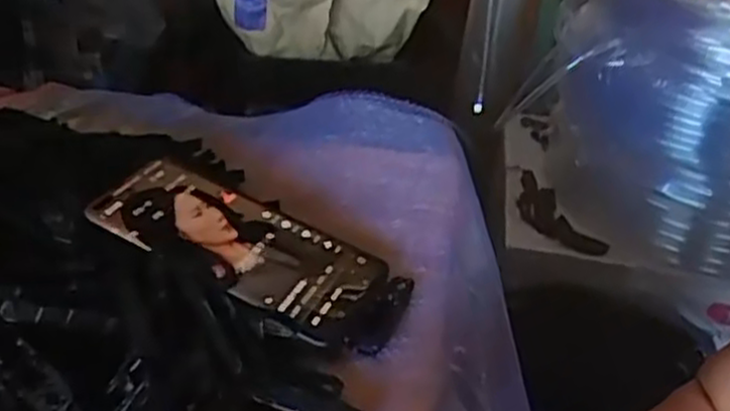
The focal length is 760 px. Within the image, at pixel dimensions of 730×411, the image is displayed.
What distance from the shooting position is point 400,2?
49.89 inches

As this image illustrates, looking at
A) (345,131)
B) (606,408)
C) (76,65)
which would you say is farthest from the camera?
(76,65)

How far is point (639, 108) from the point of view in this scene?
82.9cm

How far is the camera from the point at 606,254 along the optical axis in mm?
851

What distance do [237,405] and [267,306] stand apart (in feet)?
0.21

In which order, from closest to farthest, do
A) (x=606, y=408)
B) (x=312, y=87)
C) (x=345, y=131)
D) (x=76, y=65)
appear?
1. (x=345, y=131)
2. (x=606, y=408)
3. (x=76, y=65)
4. (x=312, y=87)

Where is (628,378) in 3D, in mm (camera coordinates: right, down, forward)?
(286, 187, 829)

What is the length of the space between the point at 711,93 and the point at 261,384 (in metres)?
0.62

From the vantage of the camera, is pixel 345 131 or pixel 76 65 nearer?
pixel 345 131

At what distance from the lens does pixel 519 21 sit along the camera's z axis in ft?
3.82

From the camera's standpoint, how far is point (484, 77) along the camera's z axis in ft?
3.94

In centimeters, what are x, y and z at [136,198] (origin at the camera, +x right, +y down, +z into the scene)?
(-13.0, -0.4, 43.6)

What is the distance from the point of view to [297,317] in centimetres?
39.8

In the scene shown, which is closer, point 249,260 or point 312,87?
point 249,260

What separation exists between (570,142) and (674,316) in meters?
0.23

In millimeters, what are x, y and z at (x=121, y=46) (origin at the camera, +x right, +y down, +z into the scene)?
(-400, -261, 1258)

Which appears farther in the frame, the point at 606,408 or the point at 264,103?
the point at 264,103

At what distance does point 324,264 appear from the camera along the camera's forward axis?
1.403 feet

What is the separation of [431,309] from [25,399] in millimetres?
211

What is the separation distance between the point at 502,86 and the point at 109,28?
2.074 ft

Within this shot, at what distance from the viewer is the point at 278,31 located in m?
1.18

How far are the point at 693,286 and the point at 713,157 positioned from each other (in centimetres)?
14.6

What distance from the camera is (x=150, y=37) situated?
1327mm
